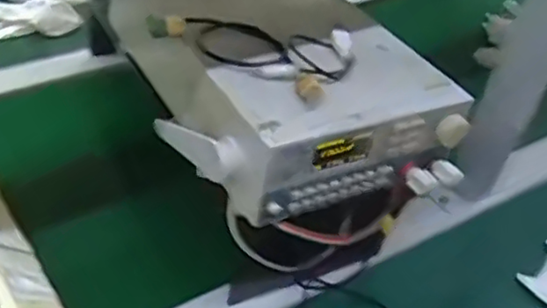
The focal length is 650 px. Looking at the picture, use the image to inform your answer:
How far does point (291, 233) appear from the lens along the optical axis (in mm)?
564

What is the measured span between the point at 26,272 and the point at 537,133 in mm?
907

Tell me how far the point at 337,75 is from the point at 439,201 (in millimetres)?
256

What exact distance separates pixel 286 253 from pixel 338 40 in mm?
202

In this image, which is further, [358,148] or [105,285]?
[105,285]

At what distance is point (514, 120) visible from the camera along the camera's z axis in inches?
45.79

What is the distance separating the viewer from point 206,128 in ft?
1.917

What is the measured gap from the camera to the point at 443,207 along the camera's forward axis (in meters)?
0.771

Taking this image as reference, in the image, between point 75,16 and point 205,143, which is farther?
point 75,16

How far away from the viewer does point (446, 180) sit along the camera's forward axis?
594 millimetres

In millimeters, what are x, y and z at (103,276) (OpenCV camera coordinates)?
(-209, 151, 776)

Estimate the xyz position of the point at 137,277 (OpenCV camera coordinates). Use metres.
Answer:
(-0.168, 0.153, 0.789)

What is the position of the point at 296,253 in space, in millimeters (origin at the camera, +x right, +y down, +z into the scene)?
(19, 85, 564)

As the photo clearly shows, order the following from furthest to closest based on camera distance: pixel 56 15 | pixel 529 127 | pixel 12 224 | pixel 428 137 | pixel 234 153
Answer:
pixel 529 127 → pixel 56 15 → pixel 12 224 → pixel 428 137 → pixel 234 153

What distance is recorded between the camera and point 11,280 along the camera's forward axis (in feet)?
1.869

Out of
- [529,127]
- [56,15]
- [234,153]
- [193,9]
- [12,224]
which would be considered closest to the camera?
[234,153]

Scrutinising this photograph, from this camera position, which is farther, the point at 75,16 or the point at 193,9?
the point at 75,16

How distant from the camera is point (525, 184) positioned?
4.356 ft

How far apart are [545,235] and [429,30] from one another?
1.921 feet

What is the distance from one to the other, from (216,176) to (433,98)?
0.678ft

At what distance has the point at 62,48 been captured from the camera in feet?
2.937

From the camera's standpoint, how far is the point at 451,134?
596 millimetres

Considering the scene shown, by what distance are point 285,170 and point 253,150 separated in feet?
0.102
